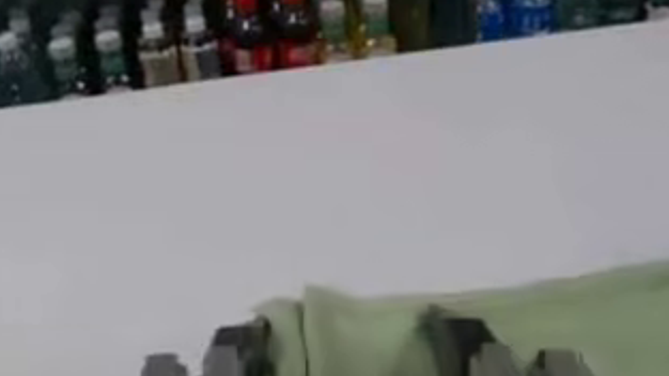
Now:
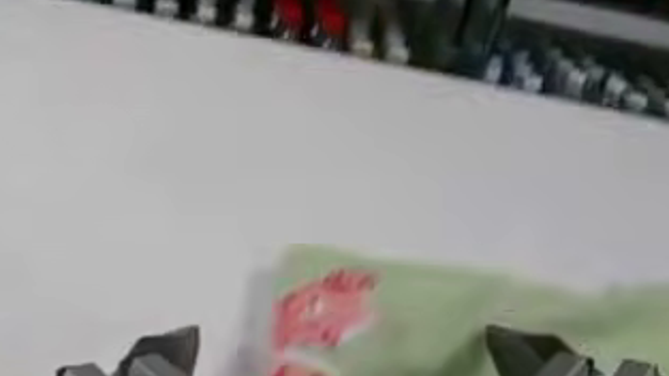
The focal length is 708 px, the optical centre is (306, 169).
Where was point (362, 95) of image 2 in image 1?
[292, 141]
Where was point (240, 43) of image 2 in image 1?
[117, 119]
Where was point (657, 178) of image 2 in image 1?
out of view
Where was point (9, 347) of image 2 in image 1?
out of view
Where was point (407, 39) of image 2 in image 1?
out of view
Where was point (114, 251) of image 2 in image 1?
out of view
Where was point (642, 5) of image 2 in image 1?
out of view
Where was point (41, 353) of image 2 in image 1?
out of view
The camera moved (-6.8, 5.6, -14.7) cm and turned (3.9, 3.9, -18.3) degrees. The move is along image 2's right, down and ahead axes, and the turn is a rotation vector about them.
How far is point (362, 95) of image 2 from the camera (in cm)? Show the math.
In image 1: (292, 141)
Lens distortion: small
Without the rotation = (292, 141) rotated by (-3.9, -3.9, 18.3) degrees = (246, 178)
Shift in x = 246 - 362 = -116 px
Pixels from centre = 246 - 306 = -60 px
Depth = (focal length · move right - pixels from centre · move ahead) / shift = (708 · (-6.8) - (-60) · (-14.7)) / (-116) = (-4814.4 - 882) / (-116) = -5696.4 / (-116) = 49.1 cm
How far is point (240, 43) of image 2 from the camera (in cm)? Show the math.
In image 1: (117, 119)
Lens distortion: small
Without the rotation = (117, 119) rotated by (-3.9, -3.9, 18.3) degrees = (85, 101)
Shift in x = 85 - 240 = -155 px
Pixels from centre = 85 - 306 = -221 px
Depth = (focal length · move right - pixels from centre · move ahead) / shift = (708 · (-6.8) - (-221) · (-14.7)) / (-155) = (-4814.4 - 3248.7) / (-155) = -8063.1 / (-155) = 52.0 cm
